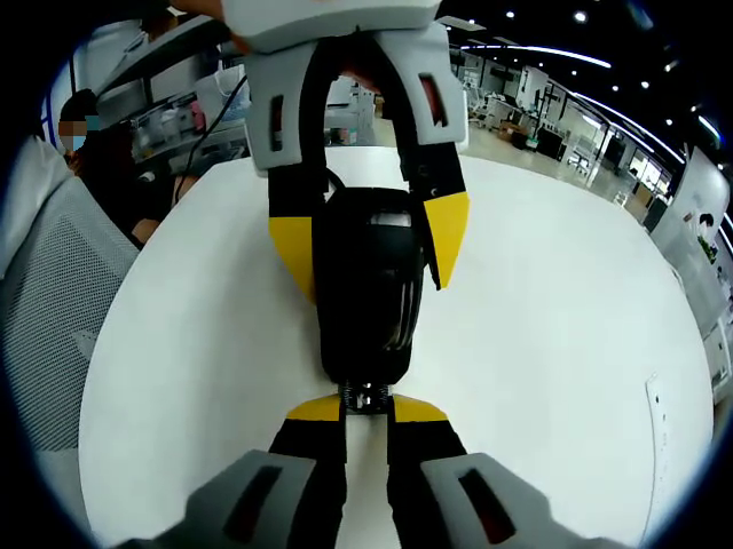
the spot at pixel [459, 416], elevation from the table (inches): 0.0
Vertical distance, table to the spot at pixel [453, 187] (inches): 3.7
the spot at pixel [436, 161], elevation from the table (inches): 4.1
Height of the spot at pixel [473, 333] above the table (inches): 0.0
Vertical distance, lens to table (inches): 5.5
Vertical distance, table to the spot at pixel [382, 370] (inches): 1.4
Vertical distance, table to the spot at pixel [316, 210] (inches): 3.2
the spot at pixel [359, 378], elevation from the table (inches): 1.1
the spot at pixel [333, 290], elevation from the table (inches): 2.4
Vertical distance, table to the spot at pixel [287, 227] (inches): 3.0
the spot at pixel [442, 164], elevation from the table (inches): 4.0
